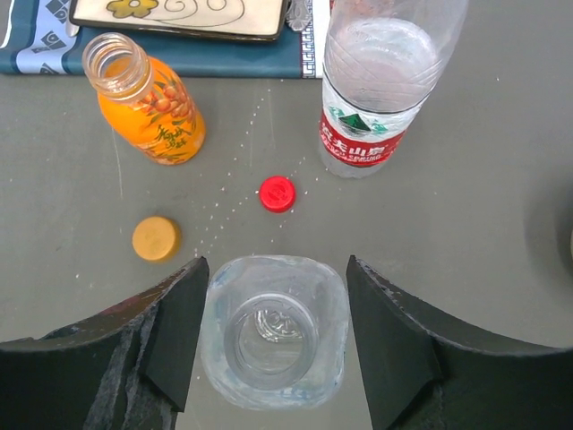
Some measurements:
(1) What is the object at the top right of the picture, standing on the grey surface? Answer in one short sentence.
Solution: It is a clear bottle with a red and white label.
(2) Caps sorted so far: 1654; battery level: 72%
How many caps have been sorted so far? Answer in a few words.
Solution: 1654 caps
(3) Let me know the depth of the red-labelled bottle located at <376, 90>. In cm, please. Tell me briefly.
Solution: It's roughly 17.5 cm from the lens.
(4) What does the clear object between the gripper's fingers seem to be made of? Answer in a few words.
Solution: Clear plastic or glass
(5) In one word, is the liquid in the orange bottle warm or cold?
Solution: Unknown
